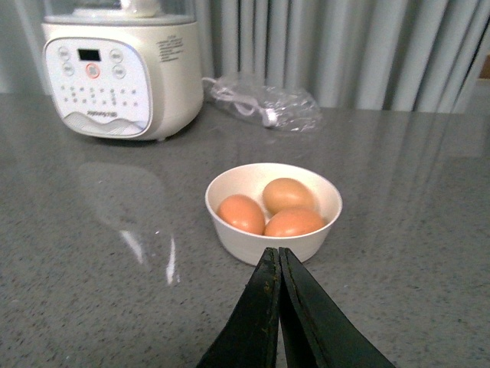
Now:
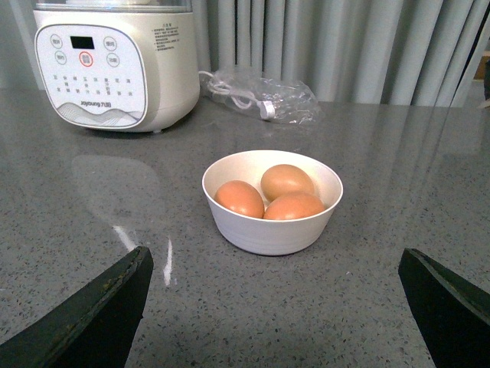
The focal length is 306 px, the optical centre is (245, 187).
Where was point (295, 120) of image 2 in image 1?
[296, 128]
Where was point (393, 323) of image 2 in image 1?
[387, 337]
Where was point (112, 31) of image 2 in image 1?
[119, 44]
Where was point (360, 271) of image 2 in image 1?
[357, 284]
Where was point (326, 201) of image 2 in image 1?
[326, 215]
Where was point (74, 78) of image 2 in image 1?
[81, 89]
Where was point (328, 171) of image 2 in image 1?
[328, 185]
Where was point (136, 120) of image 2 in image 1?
[141, 130]
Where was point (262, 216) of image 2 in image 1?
[263, 232]
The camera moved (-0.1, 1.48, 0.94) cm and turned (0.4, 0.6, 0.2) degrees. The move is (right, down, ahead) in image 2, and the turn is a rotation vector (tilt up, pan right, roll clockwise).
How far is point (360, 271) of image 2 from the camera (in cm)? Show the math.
In image 1: (357, 284)
Lens distortion: small
Corrected for the turn = (357, 284) rotated by (-0.4, -0.6, -0.2) degrees = (354, 286)
Parallax in y = 286 - 271 = 15 px
Pixels from centre = 286 - 187 = 99 px
Depth = (focal length × move down - pixels from centre × move ahead) / parallax = (306 × 1.48 - 99 × 0.94) / 15 = (452.88 - 93.06) / 15 = 359.82 / 15 = 24.0 cm
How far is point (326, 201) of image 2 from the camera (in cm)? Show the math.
In image 1: (326, 215)
Lens distortion: small
Corrected for the turn = (326, 215) rotated by (-0.4, -0.6, -0.2) degrees = (323, 217)
Parallax in y = 217 - 201 = 16 px
Pixels from centre = 217 - 187 = 30 px
Depth = (focal length × move down - pixels from centre × move ahead) / parallax = (306 × 1.48 - 30 × 0.94) / 16 = (452.88 - 28.2) / 16 = 424.68 / 16 = 26.5 cm
